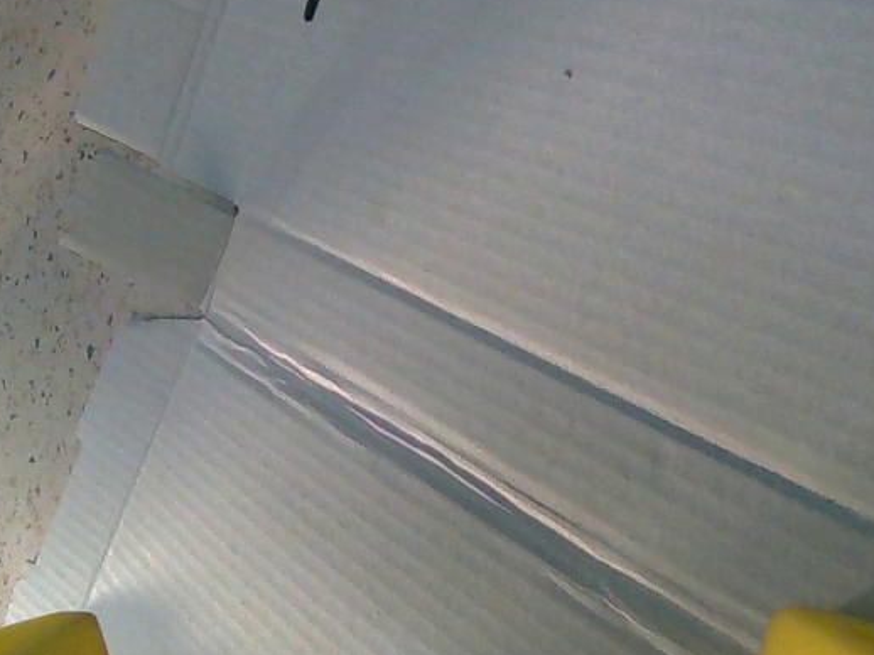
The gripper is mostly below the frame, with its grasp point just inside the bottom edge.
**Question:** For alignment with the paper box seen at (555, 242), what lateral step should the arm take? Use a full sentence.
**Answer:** The lateral move that lines the hand up with the paper box seen at (555, 242) is 0.9 inches right.

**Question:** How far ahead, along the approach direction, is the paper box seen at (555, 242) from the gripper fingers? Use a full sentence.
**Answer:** The along-axis distance from the fingertips to the paper box seen at (555, 242) works out to 1.9 inches.

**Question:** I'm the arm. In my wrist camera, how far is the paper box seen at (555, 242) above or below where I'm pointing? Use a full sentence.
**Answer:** In tool coordinates, the vertical delta from the gripper's pointing axis to the paper box seen at (555, 242) is 1.8 inches up.

